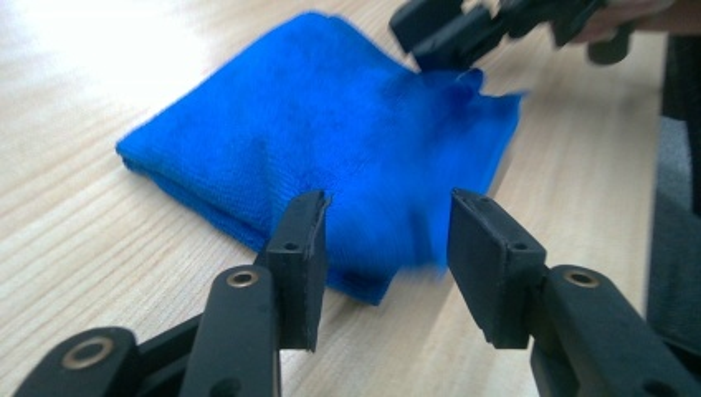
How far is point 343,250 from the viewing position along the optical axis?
0.13 m

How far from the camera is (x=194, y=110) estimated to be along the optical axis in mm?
172

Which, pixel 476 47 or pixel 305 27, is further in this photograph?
pixel 305 27

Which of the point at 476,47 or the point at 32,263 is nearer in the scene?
the point at 32,263

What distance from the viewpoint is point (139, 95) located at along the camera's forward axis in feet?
0.67

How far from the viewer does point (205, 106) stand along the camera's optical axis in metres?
0.17

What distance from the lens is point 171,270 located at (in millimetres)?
144

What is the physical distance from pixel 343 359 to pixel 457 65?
5.90 inches

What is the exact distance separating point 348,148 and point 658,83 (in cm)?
29.4

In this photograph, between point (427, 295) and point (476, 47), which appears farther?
point (476, 47)

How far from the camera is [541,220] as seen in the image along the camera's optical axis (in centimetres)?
18.9

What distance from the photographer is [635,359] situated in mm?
49

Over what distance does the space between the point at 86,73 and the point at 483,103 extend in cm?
23.5

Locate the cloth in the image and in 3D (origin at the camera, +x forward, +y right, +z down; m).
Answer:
(331, 134), at (0.178, -0.010, -0.032)

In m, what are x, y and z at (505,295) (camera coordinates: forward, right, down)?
(0.072, 0.031, 0.020)

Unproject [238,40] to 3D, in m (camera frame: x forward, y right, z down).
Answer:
(0.250, -0.078, -0.111)

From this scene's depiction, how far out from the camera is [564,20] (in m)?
0.17

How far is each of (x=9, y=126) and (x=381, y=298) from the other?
200mm
